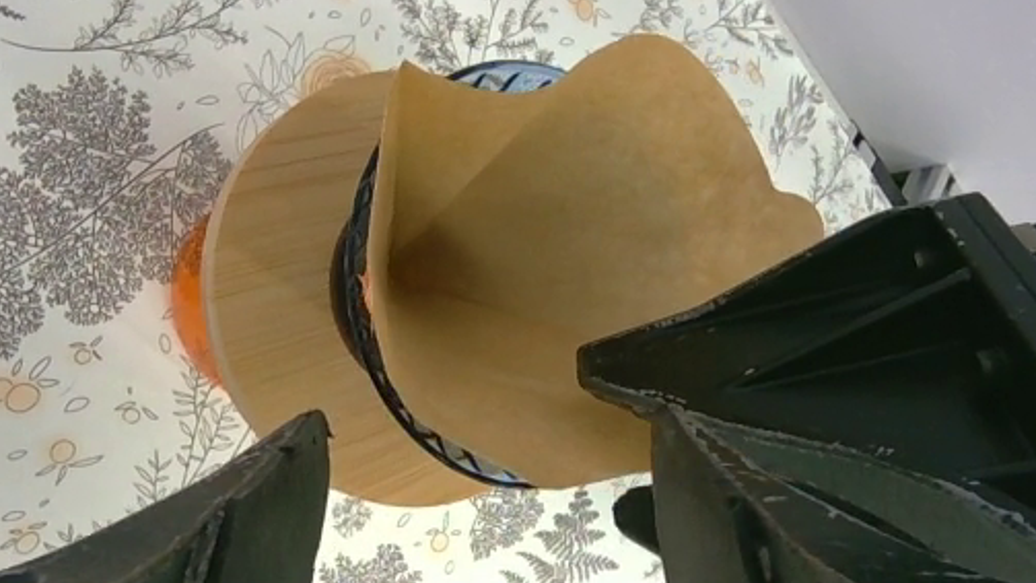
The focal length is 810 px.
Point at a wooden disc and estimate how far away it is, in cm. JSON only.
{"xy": [283, 209], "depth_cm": 20.0}
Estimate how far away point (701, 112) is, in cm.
17.9
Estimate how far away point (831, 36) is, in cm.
59.0
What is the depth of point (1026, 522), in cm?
11.0
